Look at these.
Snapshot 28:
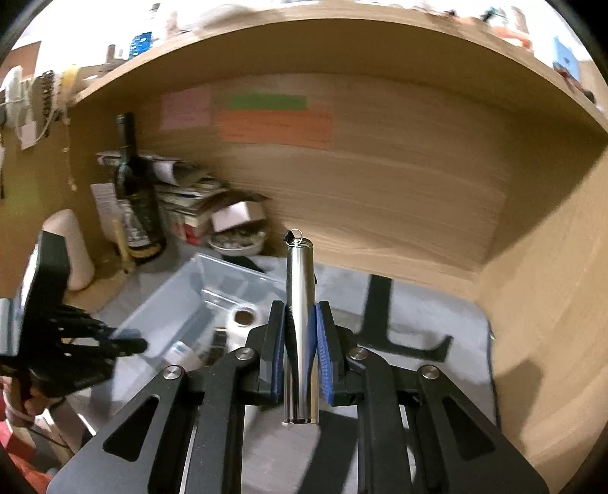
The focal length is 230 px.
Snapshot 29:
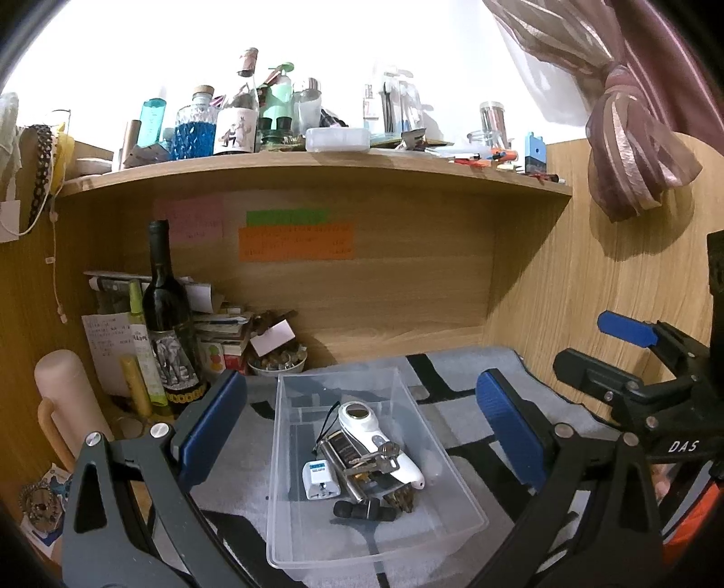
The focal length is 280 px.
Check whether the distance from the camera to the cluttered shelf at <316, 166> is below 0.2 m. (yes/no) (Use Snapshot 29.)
No

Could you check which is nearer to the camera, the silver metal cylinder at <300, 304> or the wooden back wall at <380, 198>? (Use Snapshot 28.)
The silver metal cylinder

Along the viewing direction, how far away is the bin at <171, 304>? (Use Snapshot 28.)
About 0.264 m

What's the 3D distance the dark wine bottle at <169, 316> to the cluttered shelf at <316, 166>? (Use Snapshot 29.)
About 0.252 m

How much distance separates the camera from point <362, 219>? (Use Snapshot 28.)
About 0.393 m

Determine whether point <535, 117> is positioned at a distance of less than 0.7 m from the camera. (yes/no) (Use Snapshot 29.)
Yes

